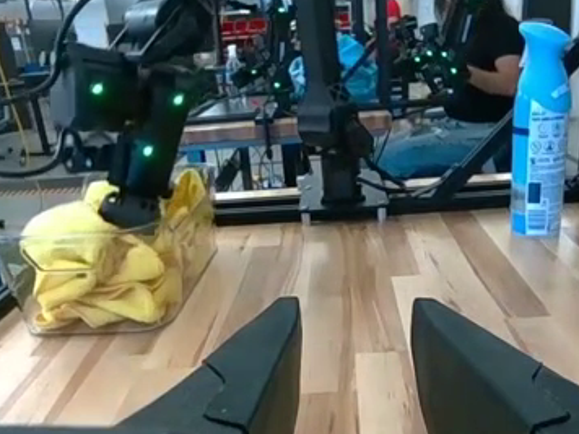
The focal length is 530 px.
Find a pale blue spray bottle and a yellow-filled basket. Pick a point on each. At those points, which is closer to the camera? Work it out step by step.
Pale blue spray bottle: at (544, 93), depth ≈ 56.6 cm
Yellow-filled basket: at (100, 278), depth ≈ 48.5 cm
Depths: 48.5 < 56.6
Closer to the camera: yellow-filled basket
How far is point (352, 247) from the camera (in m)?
0.658
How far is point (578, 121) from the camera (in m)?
0.717
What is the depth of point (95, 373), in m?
0.441
